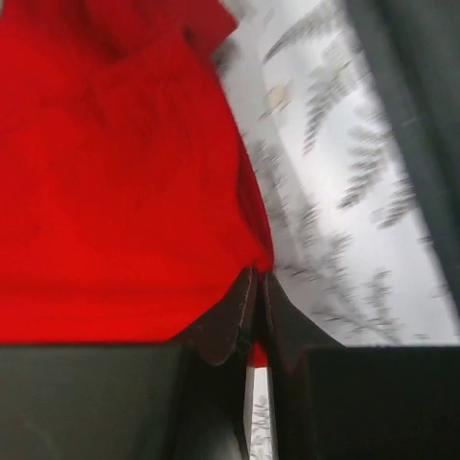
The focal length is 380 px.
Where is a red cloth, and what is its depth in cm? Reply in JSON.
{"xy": [114, 218], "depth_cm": 17.4}
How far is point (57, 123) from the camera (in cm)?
17.4
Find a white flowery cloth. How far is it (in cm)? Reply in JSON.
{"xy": [357, 265], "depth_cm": 16.7}
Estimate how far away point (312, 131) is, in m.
0.163
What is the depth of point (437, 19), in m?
0.150
